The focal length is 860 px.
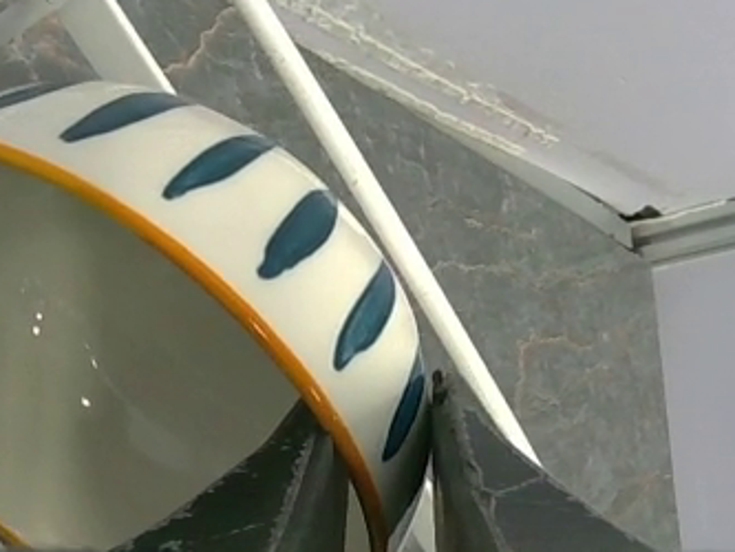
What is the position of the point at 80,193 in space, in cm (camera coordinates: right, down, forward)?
(-3.7, -1.1, 11.4)

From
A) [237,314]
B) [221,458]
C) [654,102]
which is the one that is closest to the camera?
[237,314]

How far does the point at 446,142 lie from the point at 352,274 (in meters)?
0.34

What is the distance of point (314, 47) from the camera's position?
384 mm

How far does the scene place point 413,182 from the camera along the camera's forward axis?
0.42 meters

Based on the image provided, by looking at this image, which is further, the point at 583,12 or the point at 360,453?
the point at 583,12

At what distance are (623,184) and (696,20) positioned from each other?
22.1cm

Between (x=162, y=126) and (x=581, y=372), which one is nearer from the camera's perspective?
(x=162, y=126)

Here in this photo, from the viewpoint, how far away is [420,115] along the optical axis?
43.9cm

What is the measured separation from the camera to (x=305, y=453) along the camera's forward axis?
10.4 cm

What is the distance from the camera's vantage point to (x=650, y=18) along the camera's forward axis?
39.0 centimetres

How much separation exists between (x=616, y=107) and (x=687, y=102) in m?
0.04

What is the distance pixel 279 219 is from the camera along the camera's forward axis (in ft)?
0.40

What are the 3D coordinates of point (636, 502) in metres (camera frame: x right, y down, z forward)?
(0.174, 0.146, 0.545)

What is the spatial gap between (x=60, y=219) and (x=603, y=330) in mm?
454

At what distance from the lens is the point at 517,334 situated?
0.47 meters

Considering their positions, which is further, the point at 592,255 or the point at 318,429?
the point at 592,255

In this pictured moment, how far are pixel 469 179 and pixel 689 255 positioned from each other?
288 millimetres

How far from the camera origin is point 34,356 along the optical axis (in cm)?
17.6

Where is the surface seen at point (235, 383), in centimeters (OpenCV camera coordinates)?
(-2.6, 2.1, 16.9)

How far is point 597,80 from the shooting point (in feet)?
1.47

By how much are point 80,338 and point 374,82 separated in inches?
10.50

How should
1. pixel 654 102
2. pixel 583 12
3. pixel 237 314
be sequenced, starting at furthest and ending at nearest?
pixel 654 102 > pixel 583 12 > pixel 237 314
